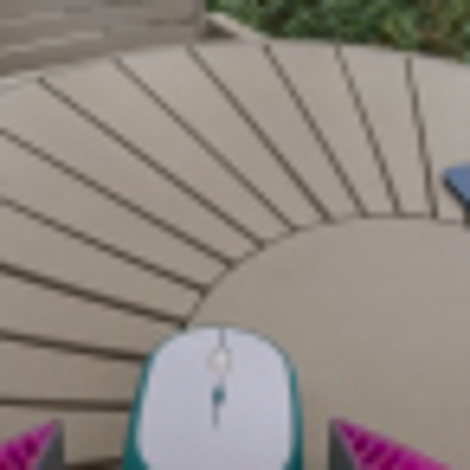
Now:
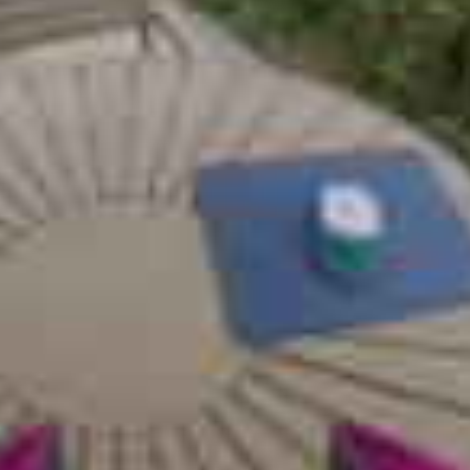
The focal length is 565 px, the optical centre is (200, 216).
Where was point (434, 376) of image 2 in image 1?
out of view
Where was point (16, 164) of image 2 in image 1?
[146, 171]
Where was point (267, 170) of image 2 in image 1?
out of view
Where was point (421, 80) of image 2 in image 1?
hidden
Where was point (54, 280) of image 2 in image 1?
[312, 370]
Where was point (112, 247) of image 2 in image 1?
[388, 299]
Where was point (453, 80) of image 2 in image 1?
out of view
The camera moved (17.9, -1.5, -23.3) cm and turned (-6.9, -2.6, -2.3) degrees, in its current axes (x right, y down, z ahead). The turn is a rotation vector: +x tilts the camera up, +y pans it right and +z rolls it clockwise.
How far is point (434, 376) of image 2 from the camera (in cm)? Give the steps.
Same point in image 1: out of view, so can't triangulate
Depth ≈ 39.9 cm
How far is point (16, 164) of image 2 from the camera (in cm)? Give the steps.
Same point in image 1: (146, 171)
Lens distortion: too large to triangulate
Depth ≈ 57.2 cm
